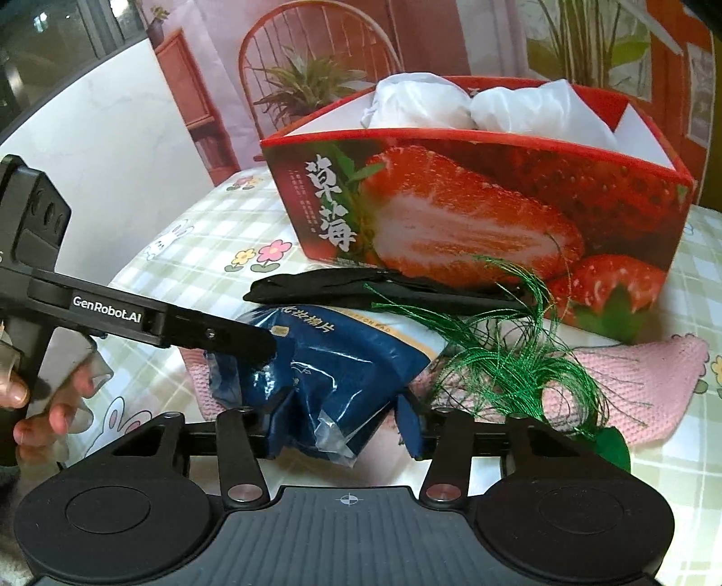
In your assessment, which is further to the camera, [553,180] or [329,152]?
[329,152]

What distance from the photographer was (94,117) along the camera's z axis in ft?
2.49

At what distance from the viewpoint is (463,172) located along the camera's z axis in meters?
0.18

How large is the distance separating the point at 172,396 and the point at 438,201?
26.5 cm

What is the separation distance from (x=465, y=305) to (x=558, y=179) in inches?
3.76

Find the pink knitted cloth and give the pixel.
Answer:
(640, 387)

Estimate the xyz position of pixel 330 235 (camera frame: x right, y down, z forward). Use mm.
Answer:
(-13, -71, 295)

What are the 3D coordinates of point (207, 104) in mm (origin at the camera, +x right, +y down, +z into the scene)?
(-381, -586, 747)

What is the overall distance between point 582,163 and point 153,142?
4.085 ft

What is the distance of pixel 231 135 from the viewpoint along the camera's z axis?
2.638ft

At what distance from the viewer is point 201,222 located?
1.658 ft

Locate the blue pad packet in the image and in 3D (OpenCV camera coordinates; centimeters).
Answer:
(325, 360), at (-0.8, 1.8, 13.4)

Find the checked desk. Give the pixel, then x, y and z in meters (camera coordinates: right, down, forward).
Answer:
[203, 243], at (-0.204, -0.103, 0.450)

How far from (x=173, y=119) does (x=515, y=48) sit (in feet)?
3.53

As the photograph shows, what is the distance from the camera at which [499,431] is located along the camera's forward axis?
79 mm

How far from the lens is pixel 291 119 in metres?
0.66

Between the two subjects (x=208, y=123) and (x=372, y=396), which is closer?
(x=372, y=396)

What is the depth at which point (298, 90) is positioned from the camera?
1.944 ft

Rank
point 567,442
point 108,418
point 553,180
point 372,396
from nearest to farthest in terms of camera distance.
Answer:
point 567,442, point 372,396, point 553,180, point 108,418

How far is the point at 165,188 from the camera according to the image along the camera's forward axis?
104.2 cm

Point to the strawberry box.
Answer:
(474, 211)
